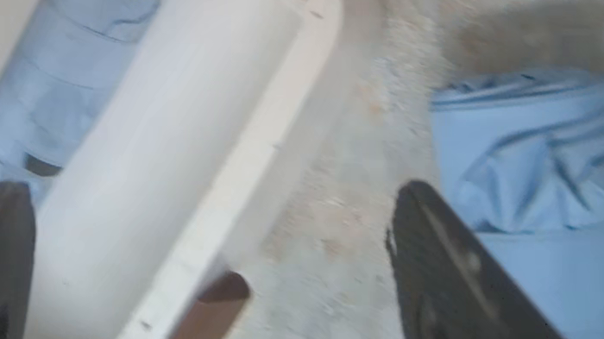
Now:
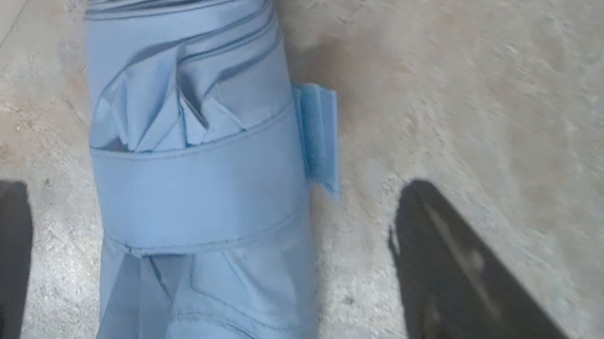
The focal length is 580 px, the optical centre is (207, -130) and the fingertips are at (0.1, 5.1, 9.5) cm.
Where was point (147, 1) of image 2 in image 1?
[501, 92]
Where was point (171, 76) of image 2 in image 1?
[543, 159]
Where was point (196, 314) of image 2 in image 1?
out of view
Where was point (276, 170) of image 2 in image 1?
out of view
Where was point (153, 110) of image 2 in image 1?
[527, 192]
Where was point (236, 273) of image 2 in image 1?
out of view
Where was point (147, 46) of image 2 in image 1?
[508, 133]
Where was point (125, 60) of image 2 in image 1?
[486, 147]
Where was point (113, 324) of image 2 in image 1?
out of view
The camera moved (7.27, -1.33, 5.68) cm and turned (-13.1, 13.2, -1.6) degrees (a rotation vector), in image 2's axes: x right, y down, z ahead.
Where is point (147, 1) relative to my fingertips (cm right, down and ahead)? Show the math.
Match in image 1: (501, 92)
Lens distortion: small
With the camera's turn undone = (501, 92) rotated by (13.1, -13.2, 1.6) degrees = (333, -57)
Disparity in x = 333 - 147 = 186 px
Pixels from centre = 333 - 207 = 126 px
Depth = (focal length * move right - pixels from centre * move ahead) / disparity = (580 * 7.27 - 126 * 5.68) / 186 = (4216.6 - 715.68) / 186 = 3500.92 / 186 = 18.8 cm
Right of the camera ≈ -2.0 cm
Down from the camera ≈ 3.9 cm
From the fingertips = (right, down, depth) - fingertips = (-2.0, 3.9, 18.8) - (0.1, 5.1, 9.5) = (-2.1, -1.2, 9.3) cm
Would the fingertips close on that exact spot? no
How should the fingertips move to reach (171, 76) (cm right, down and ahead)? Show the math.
Match in image 1: (543, 159)
Lens distortion: small
With the camera's turn undone = (543, 159) rotated by (13.1, -13.2, 1.6) degrees = (360, -4)
Disparity in x = 360 - 171 = 189 px
Pixels from centre = 360 - 207 = 153 px
Depth = (focal length * move right - pixels from centre * move ahead) / disparity = (580 * 7.27 - 153 * 5.68) / 189 = (4216.6 - 869.04) / 189 = 3347.56 / 189 = 17.7 cm
Right of the camera ≈ -1.1 cm
Down from the camera ≈ 5.8 cm
From the fingertips = (right, down, depth) - fingertips = (-1.1, 5.8, 17.7) - (0.1, 5.1, 9.5) = (-1.2, 0.7, 8.2) cm
Would the fingertips close on that exact spot? no
